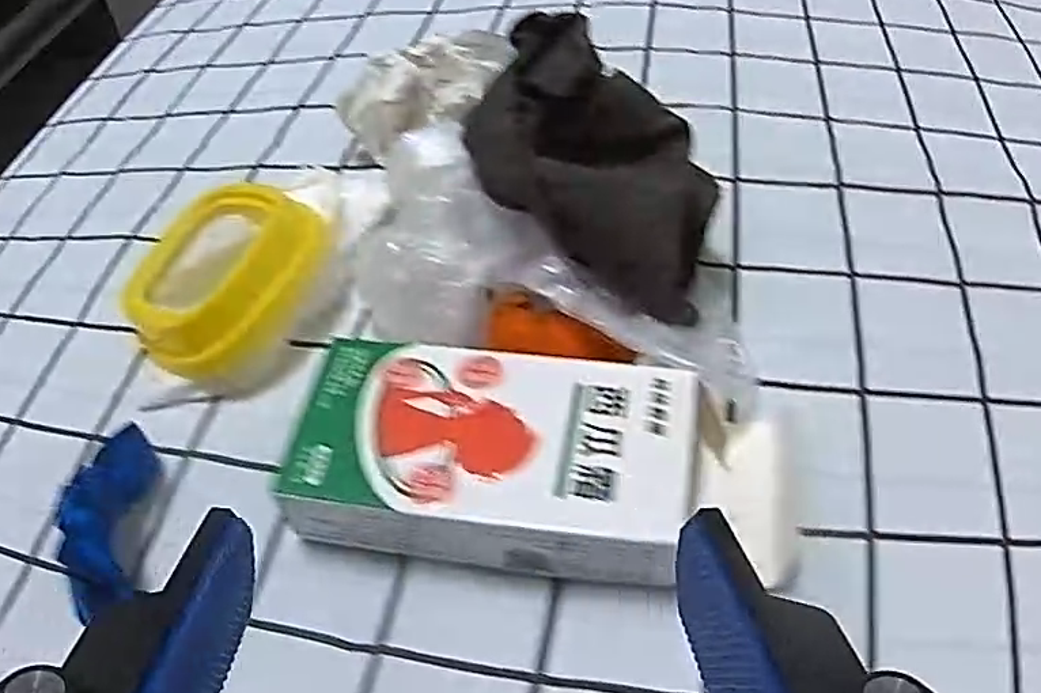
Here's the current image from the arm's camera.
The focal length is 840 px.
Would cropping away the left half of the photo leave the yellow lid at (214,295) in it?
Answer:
no
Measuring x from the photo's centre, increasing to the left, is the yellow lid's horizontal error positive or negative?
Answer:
positive
